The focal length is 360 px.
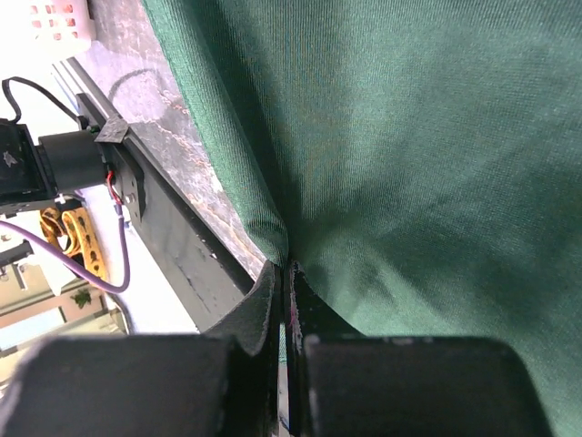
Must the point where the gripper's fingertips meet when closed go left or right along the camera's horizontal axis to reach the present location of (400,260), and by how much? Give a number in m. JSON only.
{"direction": "right", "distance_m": 0.044}

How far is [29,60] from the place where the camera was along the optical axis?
313 millimetres

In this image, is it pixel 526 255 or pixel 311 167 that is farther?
pixel 311 167

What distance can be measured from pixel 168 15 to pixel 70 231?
0.69m

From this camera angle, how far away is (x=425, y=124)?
0.11 metres

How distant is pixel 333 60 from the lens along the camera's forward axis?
0.418 feet

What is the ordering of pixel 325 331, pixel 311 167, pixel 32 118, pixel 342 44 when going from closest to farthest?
pixel 325 331, pixel 342 44, pixel 311 167, pixel 32 118

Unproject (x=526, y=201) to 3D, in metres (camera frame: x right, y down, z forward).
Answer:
(0.064, -0.005, 0.095)

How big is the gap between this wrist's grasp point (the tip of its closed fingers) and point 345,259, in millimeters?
28

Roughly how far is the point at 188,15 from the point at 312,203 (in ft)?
0.33

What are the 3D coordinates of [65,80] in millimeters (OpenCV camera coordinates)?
(-322, -199, 505)

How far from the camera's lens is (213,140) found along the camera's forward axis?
167mm

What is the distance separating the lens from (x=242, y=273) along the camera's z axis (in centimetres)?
24.6

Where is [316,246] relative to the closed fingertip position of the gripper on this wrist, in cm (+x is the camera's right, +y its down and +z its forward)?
(1.4, -0.8, 1.8)

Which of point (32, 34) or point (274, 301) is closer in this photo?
point (274, 301)

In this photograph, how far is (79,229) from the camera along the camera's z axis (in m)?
0.70

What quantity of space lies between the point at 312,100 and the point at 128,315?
2.242ft

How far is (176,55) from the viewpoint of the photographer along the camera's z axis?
0.17 meters

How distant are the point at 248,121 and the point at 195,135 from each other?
75 millimetres

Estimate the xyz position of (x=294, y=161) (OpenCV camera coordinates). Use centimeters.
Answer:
(0.2, -2.6, 16.1)

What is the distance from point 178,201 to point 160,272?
13.7 cm

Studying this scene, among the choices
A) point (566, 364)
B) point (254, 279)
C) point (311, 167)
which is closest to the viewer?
point (566, 364)

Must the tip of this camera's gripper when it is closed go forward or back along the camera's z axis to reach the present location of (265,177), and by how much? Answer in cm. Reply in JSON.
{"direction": "forward", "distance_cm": 2.1}

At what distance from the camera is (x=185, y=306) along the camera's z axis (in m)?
0.35

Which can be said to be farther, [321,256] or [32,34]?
[32,34]

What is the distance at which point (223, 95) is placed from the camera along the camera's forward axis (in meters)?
0.16

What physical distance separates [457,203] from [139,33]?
25.0cm
